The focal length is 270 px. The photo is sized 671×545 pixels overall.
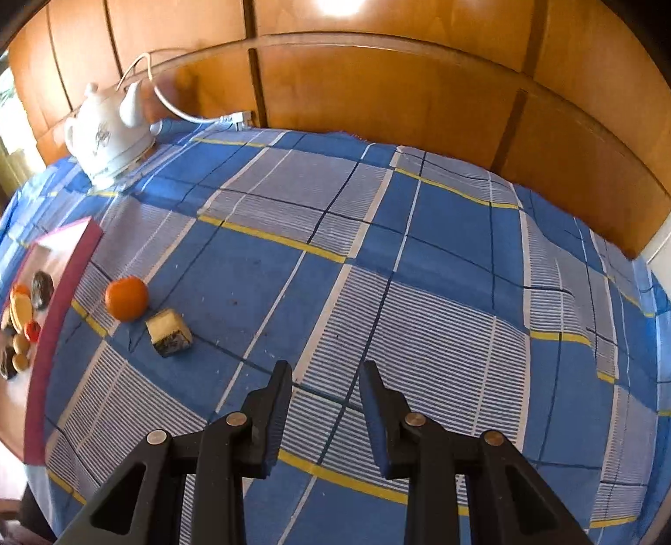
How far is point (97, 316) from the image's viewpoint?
182 mm

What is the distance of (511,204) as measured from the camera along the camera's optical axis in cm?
27.2

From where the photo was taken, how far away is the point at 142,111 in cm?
29.8

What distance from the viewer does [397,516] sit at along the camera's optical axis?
11.0cm

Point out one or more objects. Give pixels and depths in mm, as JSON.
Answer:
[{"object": "blue checked cloth", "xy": [374, 262], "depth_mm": 224}]

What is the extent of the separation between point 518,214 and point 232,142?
0.41 metres

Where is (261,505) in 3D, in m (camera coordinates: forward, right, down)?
(0.112, -0.044, 0.141)

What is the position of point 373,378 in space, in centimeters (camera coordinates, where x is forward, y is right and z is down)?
(10.0, 1.6, 4.2)

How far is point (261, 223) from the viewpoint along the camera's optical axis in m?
0.25

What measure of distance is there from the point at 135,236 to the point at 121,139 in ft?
0.73

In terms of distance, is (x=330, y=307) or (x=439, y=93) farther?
(x=439, y=93)

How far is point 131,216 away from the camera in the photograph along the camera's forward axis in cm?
26.0

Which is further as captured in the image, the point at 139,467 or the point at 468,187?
the point at 468,187

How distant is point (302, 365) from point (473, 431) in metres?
0.13

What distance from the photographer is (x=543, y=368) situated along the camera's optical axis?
0.535 feet

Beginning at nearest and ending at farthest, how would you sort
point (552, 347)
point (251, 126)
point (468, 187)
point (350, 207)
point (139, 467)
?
point (139, 467)
point (552, 347)
point (350, 207)
point (468, 187)
point (251, 126)

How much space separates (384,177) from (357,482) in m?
0.30

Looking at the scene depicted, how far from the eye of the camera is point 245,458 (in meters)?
0.06
